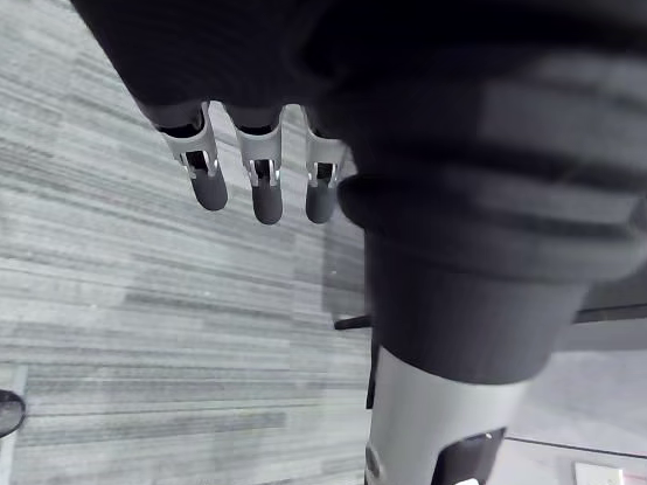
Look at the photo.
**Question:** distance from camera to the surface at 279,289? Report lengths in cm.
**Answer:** Around 78.7 cm.

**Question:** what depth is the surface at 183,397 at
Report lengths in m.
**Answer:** The depth is 0.612 m.

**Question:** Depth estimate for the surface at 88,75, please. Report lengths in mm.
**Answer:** 657 mm from the camera.

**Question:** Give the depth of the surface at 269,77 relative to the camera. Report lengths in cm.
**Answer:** I'd say 6.7 cm.

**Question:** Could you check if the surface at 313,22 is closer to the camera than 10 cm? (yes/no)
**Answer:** yes

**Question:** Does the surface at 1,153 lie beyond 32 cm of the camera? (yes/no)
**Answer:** yes

